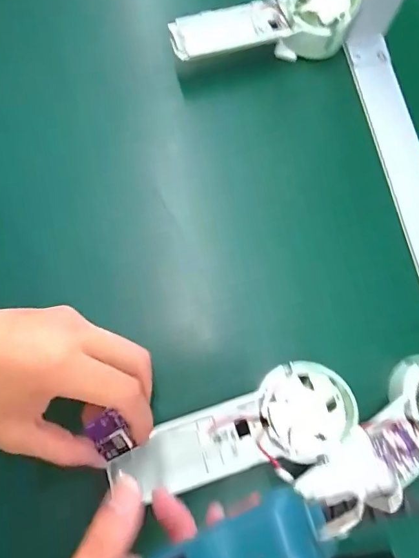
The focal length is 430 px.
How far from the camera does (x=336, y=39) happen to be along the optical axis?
0.388 metres

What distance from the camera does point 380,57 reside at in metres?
0.419

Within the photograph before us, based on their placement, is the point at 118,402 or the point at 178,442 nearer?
the point at 118,402

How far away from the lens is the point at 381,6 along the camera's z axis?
15.25 inches

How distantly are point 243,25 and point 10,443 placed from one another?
0.384m

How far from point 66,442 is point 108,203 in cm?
67.6

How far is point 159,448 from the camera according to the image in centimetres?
32.0

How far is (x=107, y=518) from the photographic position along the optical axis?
227 millimetres

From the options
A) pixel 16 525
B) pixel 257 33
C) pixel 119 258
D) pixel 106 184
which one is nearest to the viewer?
pixel 16 525

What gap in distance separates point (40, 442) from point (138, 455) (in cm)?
8.2

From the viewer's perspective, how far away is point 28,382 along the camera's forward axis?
0.231 m

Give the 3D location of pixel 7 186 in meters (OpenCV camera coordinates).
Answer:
(-0.402, -0.187, 0.828)

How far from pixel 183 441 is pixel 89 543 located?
0.347 ft

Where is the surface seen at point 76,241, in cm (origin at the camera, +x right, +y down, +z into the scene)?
(-28.3, -8.3, 89.8)

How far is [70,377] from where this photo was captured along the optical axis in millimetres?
233

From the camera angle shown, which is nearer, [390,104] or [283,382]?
[283,382]

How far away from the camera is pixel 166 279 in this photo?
3.117 ft

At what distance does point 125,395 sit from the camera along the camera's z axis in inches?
9.71

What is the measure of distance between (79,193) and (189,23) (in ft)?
1.777

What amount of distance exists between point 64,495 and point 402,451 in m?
0.243

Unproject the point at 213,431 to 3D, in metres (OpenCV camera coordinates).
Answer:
(0.002, 0.107, 0.323)

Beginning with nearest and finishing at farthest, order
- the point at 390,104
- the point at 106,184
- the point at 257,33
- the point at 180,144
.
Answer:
the point at 257,33
the point at 390,104
the point at 180,144
the point at 106,184
